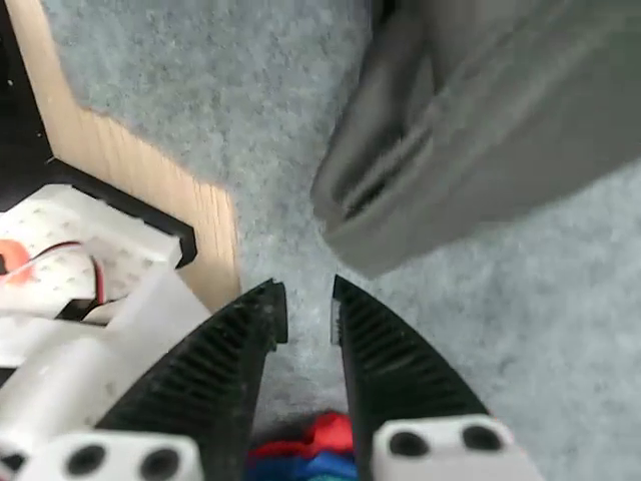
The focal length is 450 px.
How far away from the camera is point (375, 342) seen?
10.5 centimetres

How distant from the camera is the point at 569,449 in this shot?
232 millimetres

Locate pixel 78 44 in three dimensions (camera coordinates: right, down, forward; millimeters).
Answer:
(-77, -62, 149)

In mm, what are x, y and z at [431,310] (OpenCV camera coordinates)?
(49, 33, 193)

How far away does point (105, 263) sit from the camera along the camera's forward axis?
170 millimetres

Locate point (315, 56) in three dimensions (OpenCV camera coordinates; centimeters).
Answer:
(0.0, -5.7, 14.7)

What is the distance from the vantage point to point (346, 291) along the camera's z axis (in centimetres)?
12.9

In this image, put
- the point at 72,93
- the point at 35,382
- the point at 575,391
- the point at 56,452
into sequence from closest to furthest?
the point at 56,452, the point at 35,382, the point at 72,93, the point at 575,391

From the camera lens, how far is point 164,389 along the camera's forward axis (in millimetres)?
90

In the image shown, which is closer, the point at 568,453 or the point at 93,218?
the point at 93,218

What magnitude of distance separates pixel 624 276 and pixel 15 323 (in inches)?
9.03

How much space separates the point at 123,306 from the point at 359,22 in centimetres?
12.7

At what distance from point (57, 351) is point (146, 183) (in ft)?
0.217

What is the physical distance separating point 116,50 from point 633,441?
0.946ft

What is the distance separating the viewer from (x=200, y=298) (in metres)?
0.200

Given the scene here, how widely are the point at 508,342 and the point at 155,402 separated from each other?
6.35 inches

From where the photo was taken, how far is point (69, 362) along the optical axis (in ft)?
0.462

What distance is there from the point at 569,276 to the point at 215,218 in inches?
5.61

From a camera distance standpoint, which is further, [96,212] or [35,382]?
[96,212]

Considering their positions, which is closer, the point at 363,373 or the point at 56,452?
the point at 56,452

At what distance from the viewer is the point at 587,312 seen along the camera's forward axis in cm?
19.0

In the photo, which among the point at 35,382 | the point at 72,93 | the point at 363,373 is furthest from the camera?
the point at 72,93

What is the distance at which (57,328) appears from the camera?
156 mm
